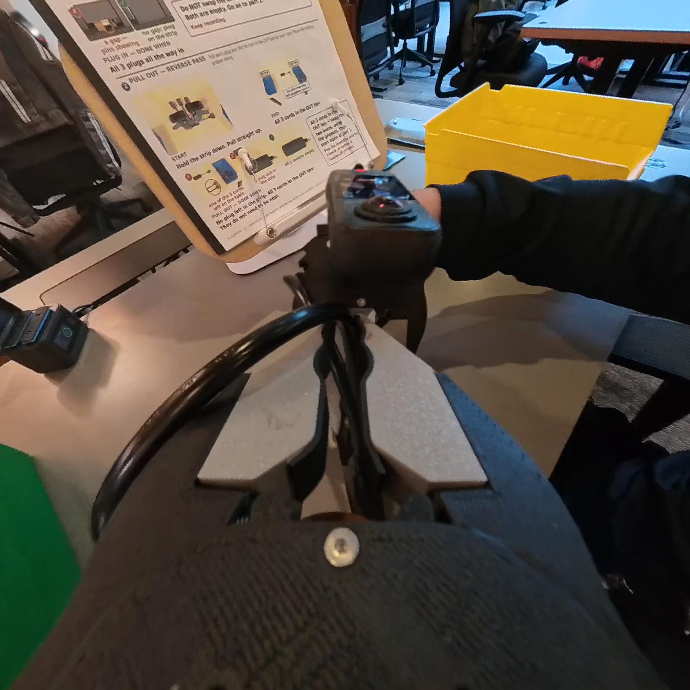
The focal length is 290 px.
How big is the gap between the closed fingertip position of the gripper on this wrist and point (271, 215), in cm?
26.6

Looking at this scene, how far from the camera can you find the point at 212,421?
0.078m

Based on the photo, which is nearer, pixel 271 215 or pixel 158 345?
pixel 271 215

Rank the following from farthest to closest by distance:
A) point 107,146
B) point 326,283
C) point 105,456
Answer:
point 107,146, point 105,456, point 326,283

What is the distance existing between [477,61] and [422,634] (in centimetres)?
237.6

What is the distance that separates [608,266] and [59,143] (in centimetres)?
208.4

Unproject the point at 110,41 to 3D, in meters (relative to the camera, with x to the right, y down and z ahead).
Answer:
(-0.207, -0.268, 0.256)

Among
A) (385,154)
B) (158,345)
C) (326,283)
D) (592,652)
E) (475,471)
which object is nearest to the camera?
(592,652)

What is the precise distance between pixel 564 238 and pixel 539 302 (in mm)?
123

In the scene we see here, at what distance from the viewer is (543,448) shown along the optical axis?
0.270 m

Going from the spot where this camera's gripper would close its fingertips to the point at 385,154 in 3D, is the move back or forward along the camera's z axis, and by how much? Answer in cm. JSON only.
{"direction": "forward", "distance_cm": 29.9}

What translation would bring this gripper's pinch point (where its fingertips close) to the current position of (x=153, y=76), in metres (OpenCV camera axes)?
(-0.182, -0.241, 0.123)

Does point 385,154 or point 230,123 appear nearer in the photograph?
point 230,123

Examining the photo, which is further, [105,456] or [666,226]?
[105,456]

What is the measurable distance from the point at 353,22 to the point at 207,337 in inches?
118.48

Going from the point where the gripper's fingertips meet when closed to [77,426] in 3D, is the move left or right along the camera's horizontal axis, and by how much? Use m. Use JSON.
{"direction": "left", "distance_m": 0.302}

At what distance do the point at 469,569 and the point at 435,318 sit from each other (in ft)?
1.121

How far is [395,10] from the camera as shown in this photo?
2796mm

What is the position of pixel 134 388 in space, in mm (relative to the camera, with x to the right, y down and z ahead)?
(-253, 53, 349)

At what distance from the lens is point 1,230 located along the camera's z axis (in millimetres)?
2004

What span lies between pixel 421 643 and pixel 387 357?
0.073m

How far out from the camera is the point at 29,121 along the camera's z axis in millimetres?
1206

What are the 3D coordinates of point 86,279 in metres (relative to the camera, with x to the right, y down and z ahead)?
(-0.428, -0.108, 0.478)

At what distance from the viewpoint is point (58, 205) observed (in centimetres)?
154.5

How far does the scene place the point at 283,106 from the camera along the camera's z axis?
0.351m

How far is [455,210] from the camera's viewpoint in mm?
256

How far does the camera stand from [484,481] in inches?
2.53
